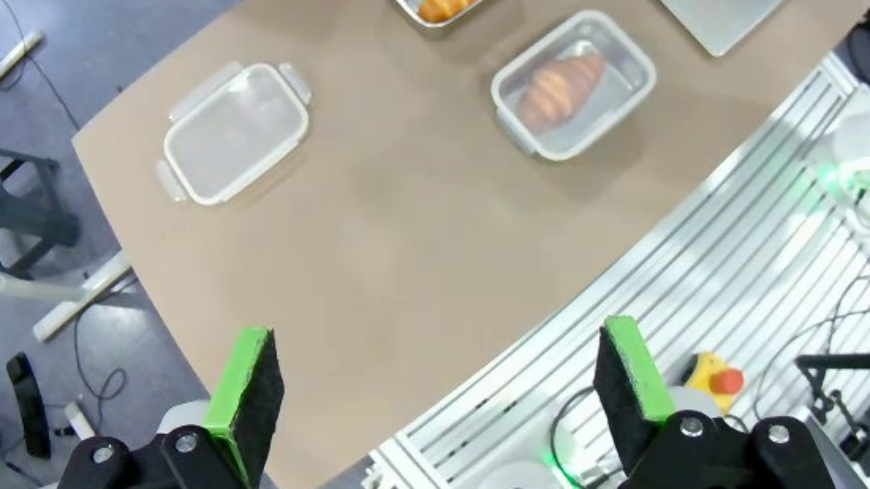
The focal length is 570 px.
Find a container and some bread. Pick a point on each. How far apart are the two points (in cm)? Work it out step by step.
Container: pixel (627, 81), depth ~ 71.9 cm
Bread: pixel (563, 83), depth ~ 69.2 cm
Difference across the image ~ 9.3 cm
Depth difference = 71.9 - 69.2 = 2.7 cm
Distance = sqrt(difference across the image**2 + depth difference**2) = sqrt(9.3**2 + 2.7**2) = 9.7 cm
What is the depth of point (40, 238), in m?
1.427
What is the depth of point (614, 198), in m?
0.696
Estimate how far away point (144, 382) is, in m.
1.485
